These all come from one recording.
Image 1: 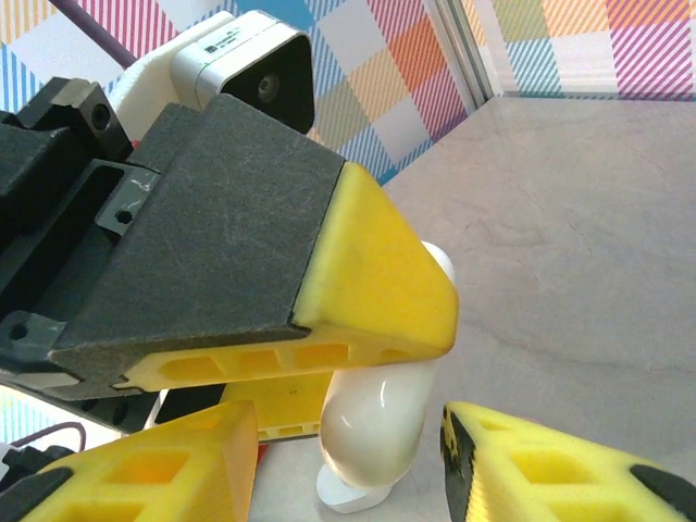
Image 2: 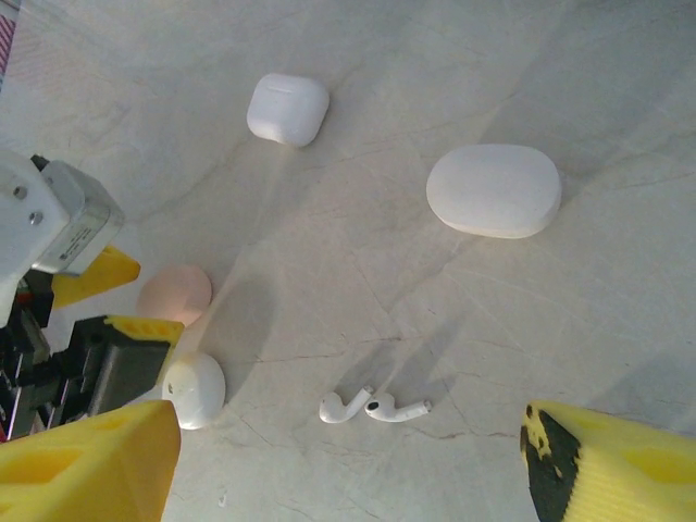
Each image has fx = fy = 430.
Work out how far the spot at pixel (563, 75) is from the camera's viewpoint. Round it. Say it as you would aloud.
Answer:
Twenty-one centimetres
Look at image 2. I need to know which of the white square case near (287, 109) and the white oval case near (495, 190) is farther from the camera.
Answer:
The white square case
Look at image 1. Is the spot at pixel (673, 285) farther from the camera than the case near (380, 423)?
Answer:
Yes
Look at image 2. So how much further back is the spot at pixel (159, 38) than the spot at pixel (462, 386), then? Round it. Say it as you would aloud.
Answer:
Twenty centimetres
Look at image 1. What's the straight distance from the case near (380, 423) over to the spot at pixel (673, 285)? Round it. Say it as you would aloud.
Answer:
Thirty-five centimetres
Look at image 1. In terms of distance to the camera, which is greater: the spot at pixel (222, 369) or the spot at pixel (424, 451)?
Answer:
The spot at pixel (424, 451)
